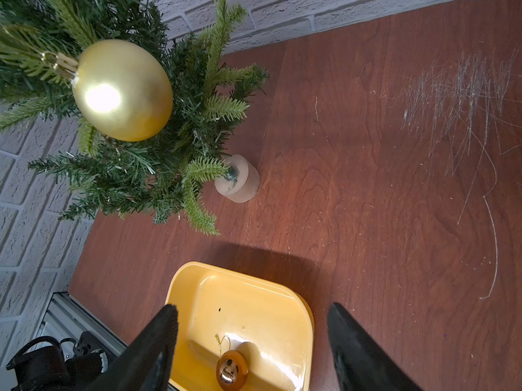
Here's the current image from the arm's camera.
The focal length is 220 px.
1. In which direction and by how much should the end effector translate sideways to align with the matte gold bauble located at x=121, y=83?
My estimate is 7.6 cm to the left.
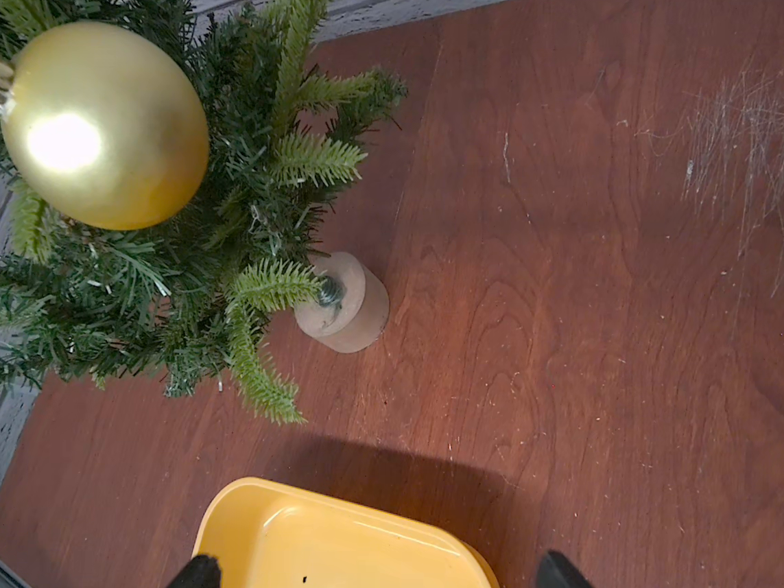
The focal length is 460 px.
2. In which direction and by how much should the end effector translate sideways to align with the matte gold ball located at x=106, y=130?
My estimate is 7.7 cm to the left.
